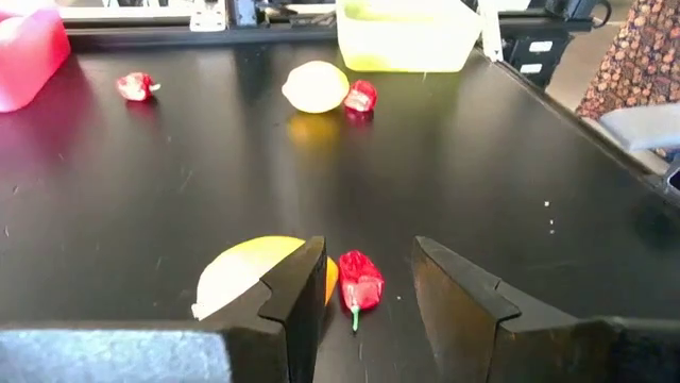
In this gripper camera view, is the yellow fruit at (315, 89) narrow enough to fit between fingers that open to 0.12 meters? Return JSON.
Answer:
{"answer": true}
Tell me whether the yellow fruit at (315, 89) needs to go down or up in the image to reach the red pepper at (362, 282). Return JSON.
Answer:
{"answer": "down"}
Hey, can you tell me whether the red pepper at (362, 282) is closer to the camera or farther from it than the yellow fruit at (315, 89)? Return JSON.
Answer:
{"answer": "closer"}
